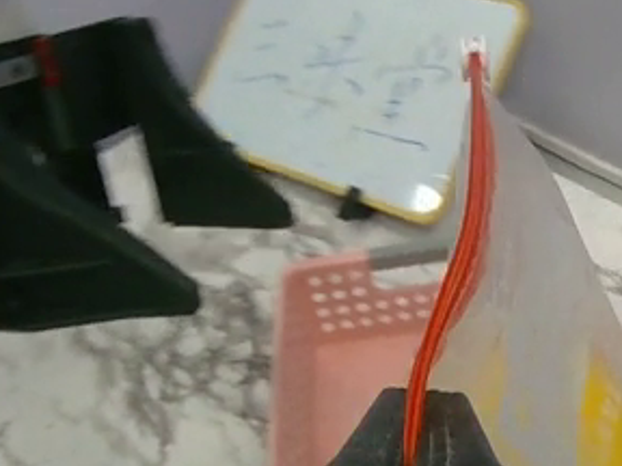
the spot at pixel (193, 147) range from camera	42.4 centimetres
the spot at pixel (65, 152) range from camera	41.0 centimetres
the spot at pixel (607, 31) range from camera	68.2 centimetres
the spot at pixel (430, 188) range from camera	71.8 centimetres
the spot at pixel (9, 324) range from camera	35.4 centimetres
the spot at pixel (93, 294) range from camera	34.7 centimetres
